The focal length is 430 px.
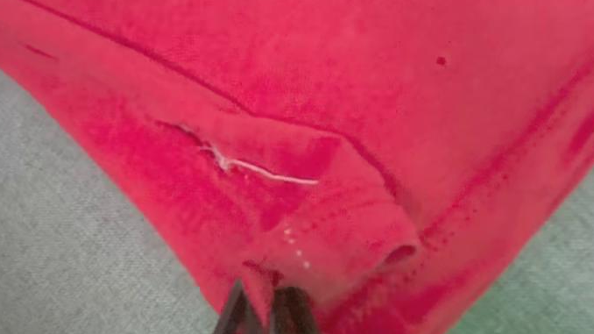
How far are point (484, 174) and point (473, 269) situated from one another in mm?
24

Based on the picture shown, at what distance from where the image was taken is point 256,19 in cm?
12.8

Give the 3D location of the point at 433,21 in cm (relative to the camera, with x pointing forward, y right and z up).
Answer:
(11.8, 3.5, 3.7)

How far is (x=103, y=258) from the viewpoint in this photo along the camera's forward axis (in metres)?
0.131

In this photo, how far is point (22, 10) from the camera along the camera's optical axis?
136 millimetres

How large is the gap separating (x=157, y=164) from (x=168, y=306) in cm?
4.3

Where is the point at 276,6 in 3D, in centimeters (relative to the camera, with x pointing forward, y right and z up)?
(12.7, -0.6, 4.5)

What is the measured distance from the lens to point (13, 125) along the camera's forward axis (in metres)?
0.141

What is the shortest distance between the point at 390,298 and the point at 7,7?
149 millimetres

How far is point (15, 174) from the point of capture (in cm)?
13.9

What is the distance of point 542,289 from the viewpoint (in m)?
0.110

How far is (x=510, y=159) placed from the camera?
0.111 meters

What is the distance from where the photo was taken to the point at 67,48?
132 millimetres

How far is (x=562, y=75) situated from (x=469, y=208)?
3.8 cm

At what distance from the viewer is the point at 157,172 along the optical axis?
0.125 meters

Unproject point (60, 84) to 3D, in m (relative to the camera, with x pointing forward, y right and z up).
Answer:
(0.136, -0.077, 0.027)

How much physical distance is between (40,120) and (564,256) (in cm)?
16.0
